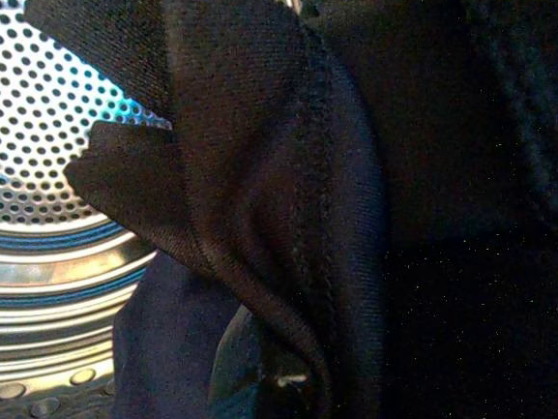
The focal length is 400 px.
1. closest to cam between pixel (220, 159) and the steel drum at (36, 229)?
Pixel (220, 159) sits closer.
